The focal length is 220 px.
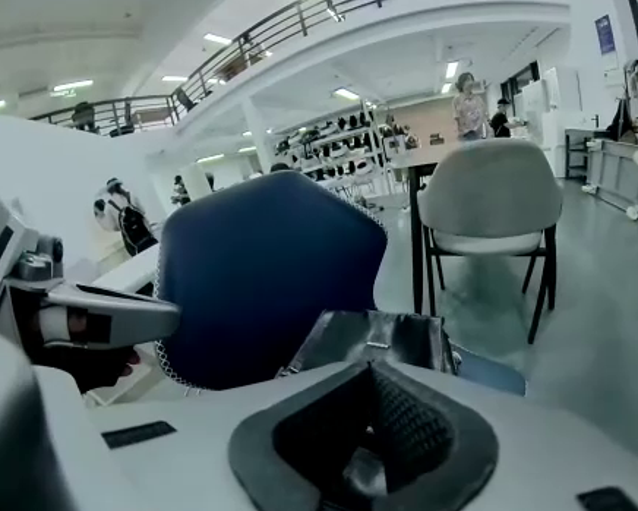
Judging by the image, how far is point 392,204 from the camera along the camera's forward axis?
2.997 meters

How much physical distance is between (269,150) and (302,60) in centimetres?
159.5

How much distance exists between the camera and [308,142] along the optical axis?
3.521m

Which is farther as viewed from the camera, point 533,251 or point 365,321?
point 533,251

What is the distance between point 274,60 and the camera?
2879 millimetres

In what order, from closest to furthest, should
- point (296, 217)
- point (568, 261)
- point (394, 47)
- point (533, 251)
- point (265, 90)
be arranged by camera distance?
point (296, 217) < point (533, 251) < point (568, 261) < point (394, 47) < point (265, 90)

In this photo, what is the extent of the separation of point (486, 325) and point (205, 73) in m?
6.044

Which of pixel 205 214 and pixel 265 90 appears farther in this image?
pixel 265 90

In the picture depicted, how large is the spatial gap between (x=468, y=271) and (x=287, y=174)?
126.1 centimetres

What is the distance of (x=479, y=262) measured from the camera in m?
1.201

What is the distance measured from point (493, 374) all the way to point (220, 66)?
5.738 metres

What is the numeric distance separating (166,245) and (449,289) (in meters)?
1.268

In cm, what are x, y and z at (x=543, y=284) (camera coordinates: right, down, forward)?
(80.2, 11.5, 54.5)

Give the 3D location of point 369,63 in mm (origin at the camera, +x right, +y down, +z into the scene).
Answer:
(733, -3478, 3184)

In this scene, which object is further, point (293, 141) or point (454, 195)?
point (293, 141)

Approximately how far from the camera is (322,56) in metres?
2.649

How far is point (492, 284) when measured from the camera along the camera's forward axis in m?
0.988

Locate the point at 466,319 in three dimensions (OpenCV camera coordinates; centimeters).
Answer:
(67.8, 31.4, 87.2)

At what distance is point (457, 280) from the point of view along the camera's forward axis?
1.144m

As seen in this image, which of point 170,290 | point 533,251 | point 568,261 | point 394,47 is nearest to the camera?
point 170,290

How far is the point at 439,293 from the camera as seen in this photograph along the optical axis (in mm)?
1111

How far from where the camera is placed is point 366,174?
340.8cm

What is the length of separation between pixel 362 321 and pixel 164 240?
0.348m
